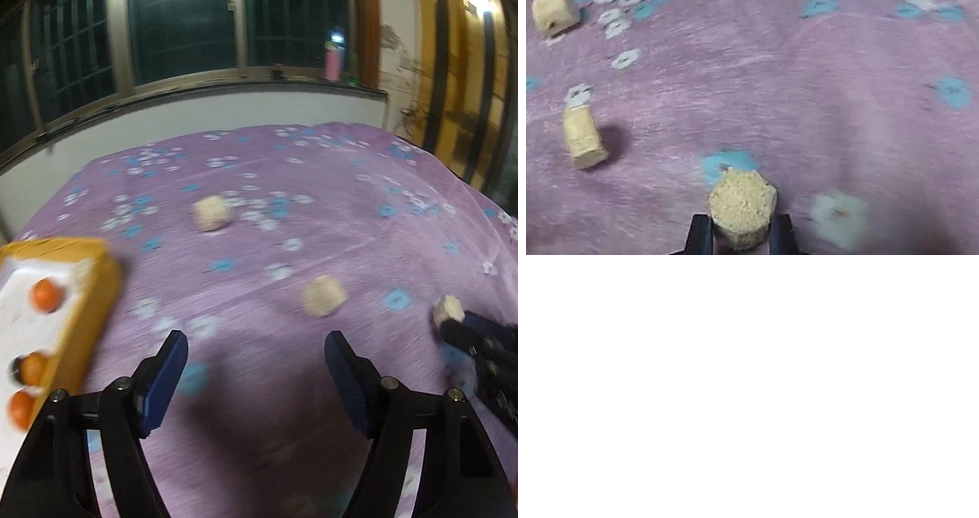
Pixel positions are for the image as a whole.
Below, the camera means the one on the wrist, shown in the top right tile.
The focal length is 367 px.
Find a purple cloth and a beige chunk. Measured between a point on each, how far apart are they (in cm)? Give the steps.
Purple cloth: pixel (891, 99), depth ~ 15.5 cm
Beige chunk: pixel (742, 207), depth ~ 11.9 cm
Gap in the image plane ~ 7.9 cm
Depth gap = 15.5 - 11.9 = 3.6 cm
Total distance = sqrt(gap in the image plane**2 + depth gap**2) = sqrt(7.9**2 + 3.6**2) = 8.7 cm
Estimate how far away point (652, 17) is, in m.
0.239
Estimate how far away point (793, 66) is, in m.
0.183
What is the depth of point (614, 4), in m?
0.262
